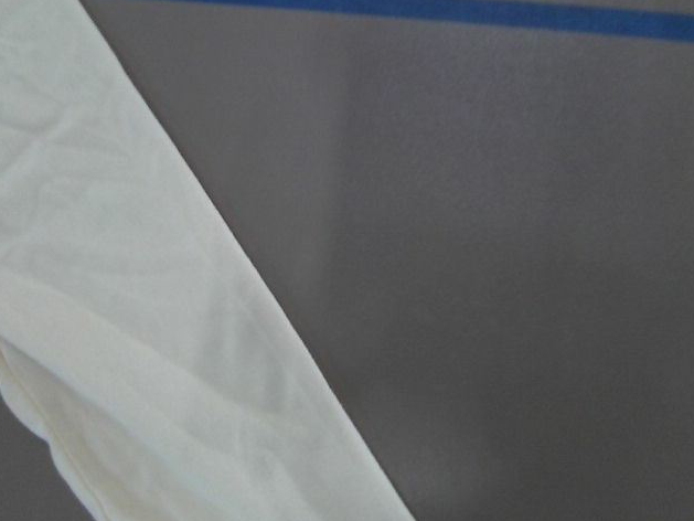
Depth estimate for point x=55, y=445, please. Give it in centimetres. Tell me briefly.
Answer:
It's roughly 20 centimetres from the lens.
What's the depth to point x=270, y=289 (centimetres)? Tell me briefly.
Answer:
20 centimetres from the camera.
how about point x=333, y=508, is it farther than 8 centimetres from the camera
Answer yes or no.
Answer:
Yes
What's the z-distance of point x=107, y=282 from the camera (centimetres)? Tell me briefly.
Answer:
About 20 centimetres from the camera.
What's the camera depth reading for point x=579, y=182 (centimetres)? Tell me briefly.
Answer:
Point x=579, y=182 sits about 18 centimetres away.
